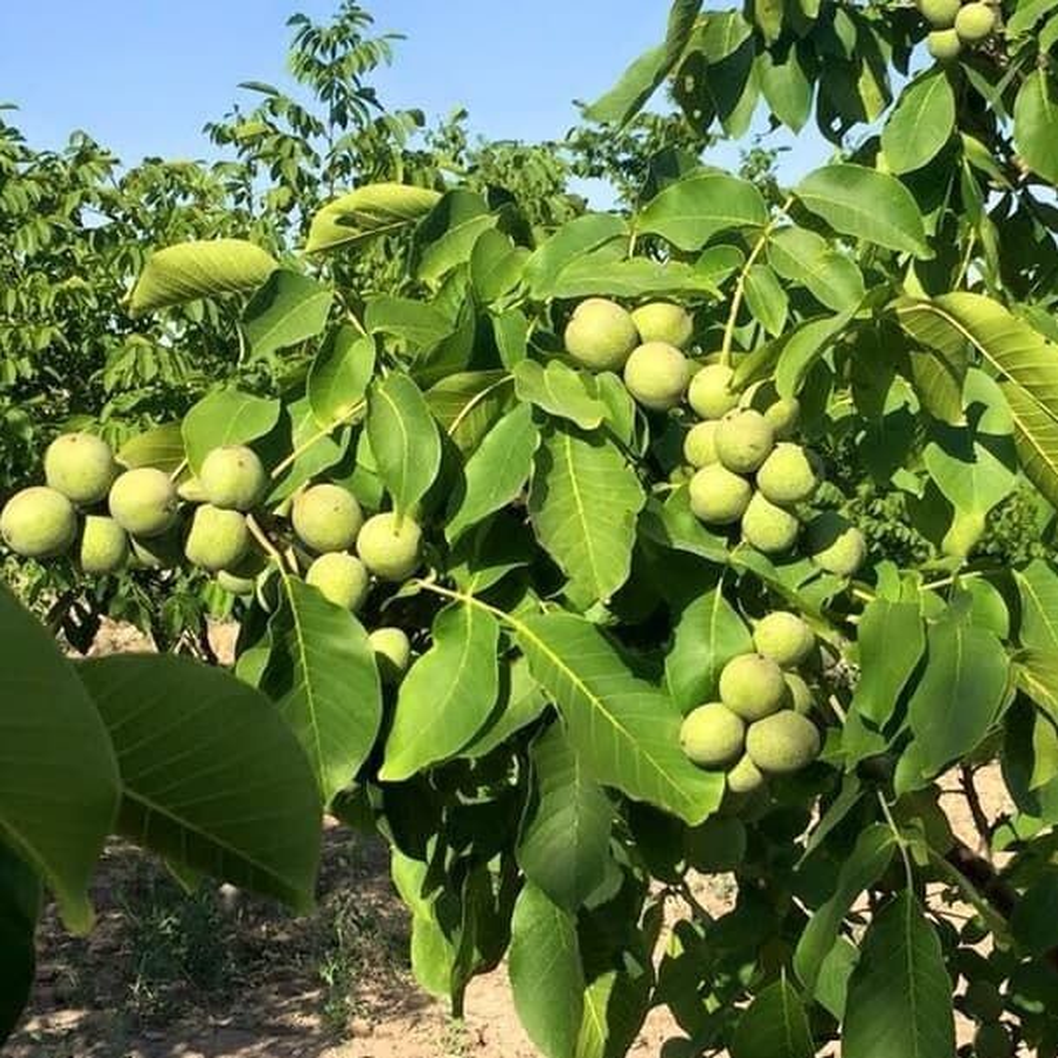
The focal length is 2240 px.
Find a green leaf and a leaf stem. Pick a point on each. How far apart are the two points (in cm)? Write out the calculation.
Green leaf: at (209, 773), depth ≈ 84.9 cm
Leaf stem: at (742, 278), depth ≈ 144.1 cm
Gap across the image ≈ 36.2 cm
Depth gap = 144.1 - 84.9 = 59.2 cm
Total distance = √(gap across the image² + depth gap²) = √(36.2² + 59.2²) = 69.4 cm
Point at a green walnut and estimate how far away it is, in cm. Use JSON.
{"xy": [80, 468], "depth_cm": 136.1}
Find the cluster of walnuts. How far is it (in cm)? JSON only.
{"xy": [721, 436], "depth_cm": 138.7}
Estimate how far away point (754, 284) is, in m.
1.434
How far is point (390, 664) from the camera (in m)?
1.368
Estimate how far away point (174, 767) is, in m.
0.850
